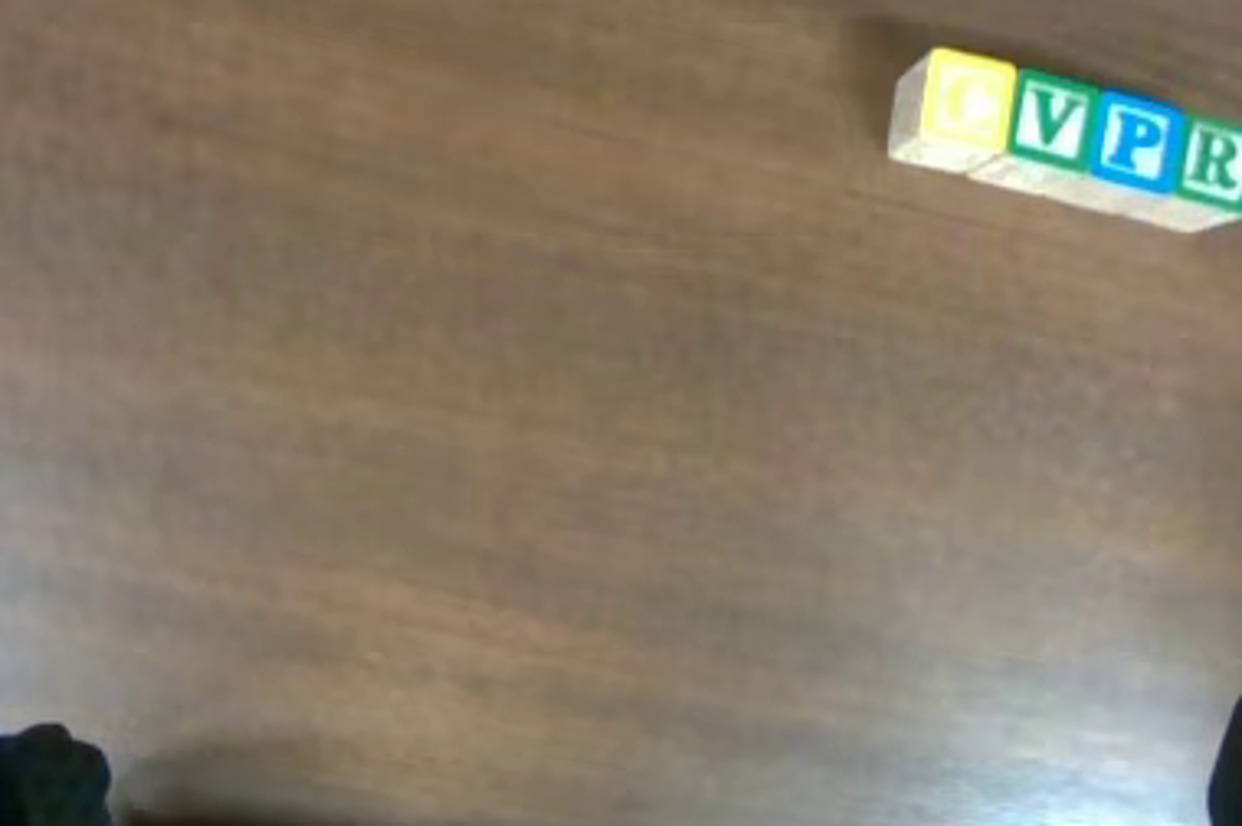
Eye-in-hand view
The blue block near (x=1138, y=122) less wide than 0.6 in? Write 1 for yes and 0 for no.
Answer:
0
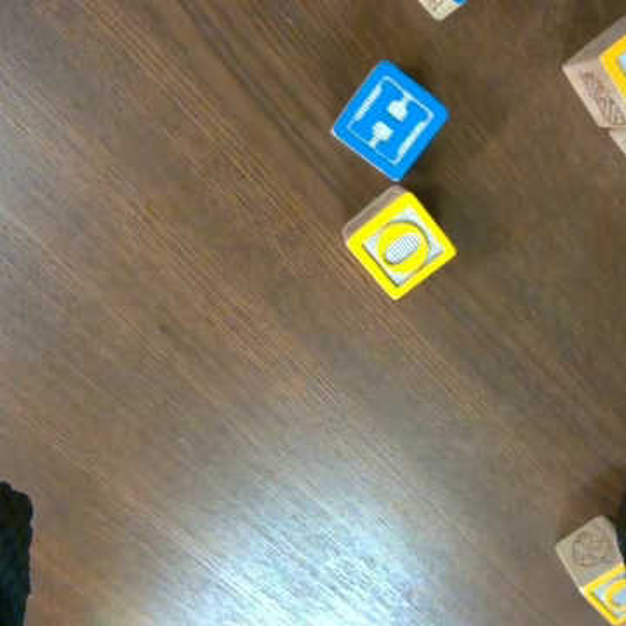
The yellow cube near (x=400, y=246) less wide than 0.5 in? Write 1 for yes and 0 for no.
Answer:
0
